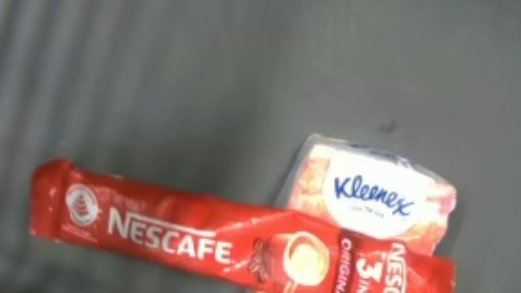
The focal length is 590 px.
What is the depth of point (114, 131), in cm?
21.3
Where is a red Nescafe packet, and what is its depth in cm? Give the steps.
Location: (272, 250)
Edge pixels: (230, 281), (251, 206)
Size in the image = √((251 - 230)² + (281 - 206)²) = 78 px
Physical size ≈ 2.7 cm
Distance from the camera = focal length × physical size / size in the image = 590 × 2.7 / 78 = 20.4 cm
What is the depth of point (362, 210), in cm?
20.1
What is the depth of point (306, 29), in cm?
21.0
